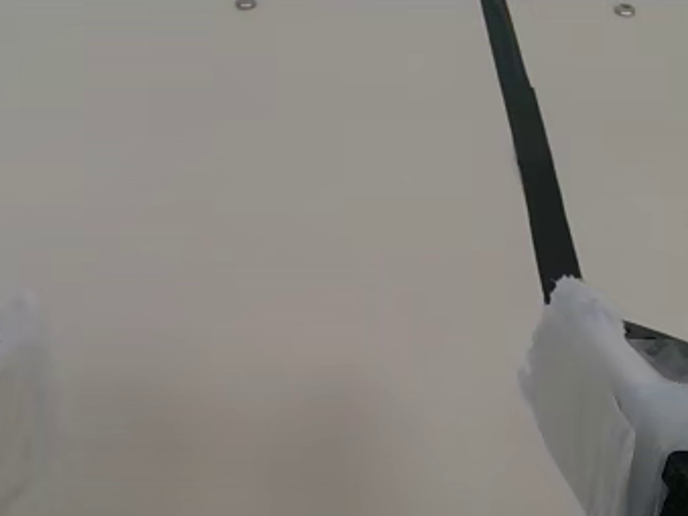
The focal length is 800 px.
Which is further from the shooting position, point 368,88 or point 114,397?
point 368,88

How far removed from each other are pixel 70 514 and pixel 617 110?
0.37 m

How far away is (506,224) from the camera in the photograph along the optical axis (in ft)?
1.33

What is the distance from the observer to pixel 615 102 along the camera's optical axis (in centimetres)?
48.5

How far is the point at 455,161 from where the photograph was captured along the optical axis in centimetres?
44.0

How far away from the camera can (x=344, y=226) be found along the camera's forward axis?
40.3 cm

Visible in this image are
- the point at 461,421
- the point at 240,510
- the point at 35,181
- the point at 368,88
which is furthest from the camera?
the point at 368,88

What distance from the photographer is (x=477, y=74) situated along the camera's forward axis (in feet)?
1.65

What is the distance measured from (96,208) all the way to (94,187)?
0.054 feet

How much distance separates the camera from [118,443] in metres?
0.31

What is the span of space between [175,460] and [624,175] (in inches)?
11.05

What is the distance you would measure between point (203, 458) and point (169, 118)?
0.744ft

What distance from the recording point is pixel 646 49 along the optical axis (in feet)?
1.74

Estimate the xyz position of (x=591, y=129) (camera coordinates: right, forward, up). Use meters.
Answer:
(0.141, 0.465, 0.073)

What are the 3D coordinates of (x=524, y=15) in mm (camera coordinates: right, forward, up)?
(122, 557, 162)

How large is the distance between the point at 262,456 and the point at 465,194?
184 millimetres

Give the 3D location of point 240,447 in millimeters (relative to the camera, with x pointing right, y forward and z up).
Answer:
(-41, 312, -76)

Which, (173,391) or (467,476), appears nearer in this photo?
(467,476)

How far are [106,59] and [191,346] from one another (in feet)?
0.79

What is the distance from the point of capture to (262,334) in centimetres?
35.5

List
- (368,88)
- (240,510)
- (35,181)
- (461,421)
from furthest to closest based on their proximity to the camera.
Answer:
(368,88) → (35,181) → (461,421) → (240,510)

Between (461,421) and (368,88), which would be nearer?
(461,421)

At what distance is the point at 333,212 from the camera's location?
0.41 meters
